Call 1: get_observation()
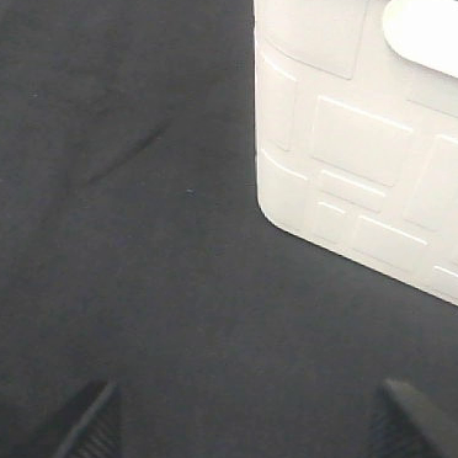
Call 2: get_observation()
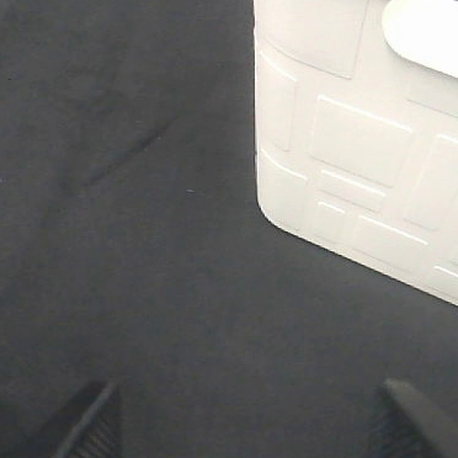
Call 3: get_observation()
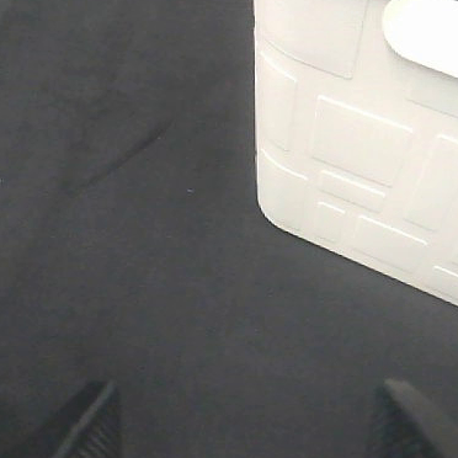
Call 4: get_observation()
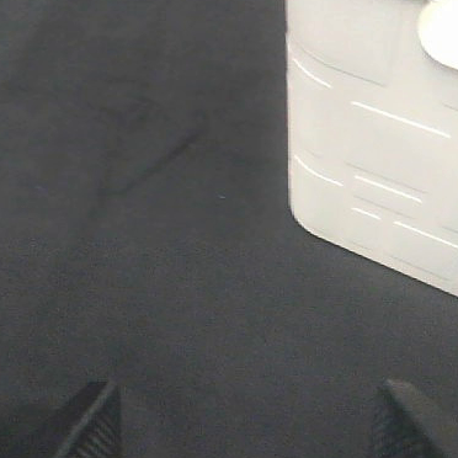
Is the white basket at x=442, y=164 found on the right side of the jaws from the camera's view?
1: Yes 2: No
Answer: 1
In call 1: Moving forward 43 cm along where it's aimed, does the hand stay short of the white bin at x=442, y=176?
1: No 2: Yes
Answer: 1
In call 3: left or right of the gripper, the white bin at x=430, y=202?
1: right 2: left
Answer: 1
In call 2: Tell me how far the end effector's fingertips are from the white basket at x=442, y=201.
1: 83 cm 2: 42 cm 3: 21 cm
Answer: 3
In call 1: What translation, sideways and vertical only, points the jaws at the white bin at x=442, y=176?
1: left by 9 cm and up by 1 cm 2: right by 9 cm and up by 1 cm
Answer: 2
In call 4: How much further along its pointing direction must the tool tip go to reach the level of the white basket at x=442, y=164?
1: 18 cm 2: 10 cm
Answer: 1
